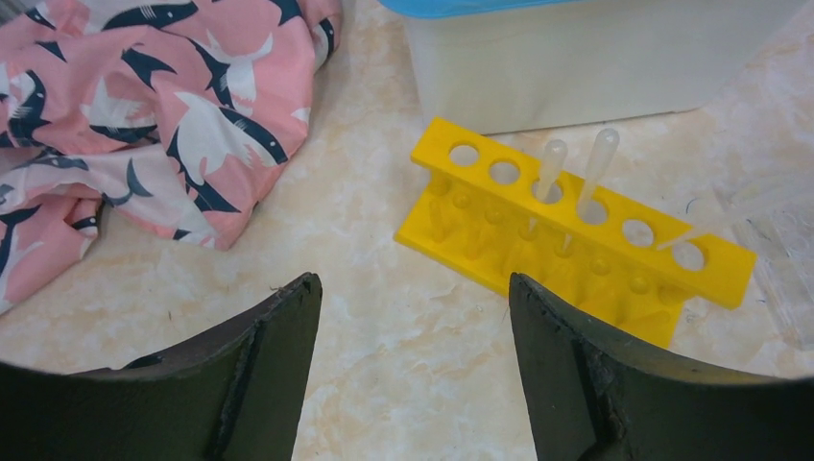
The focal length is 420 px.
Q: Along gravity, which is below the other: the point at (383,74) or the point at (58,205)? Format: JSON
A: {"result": "point at (383,74)"}
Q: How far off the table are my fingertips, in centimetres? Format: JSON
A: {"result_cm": 20.4}
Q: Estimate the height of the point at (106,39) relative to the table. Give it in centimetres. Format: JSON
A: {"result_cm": 9.7}
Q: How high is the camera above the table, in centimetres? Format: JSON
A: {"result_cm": 34.9}
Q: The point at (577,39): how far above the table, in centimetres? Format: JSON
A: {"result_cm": 12.2}
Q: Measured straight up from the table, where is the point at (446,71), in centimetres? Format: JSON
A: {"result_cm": 10.1}
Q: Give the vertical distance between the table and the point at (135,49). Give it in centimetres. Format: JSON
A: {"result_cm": 9.9}
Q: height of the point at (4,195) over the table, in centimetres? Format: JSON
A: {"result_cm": 7.8}
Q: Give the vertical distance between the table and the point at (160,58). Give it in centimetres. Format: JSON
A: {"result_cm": 8.4}
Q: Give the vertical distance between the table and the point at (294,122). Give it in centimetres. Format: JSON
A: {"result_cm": 2.4}
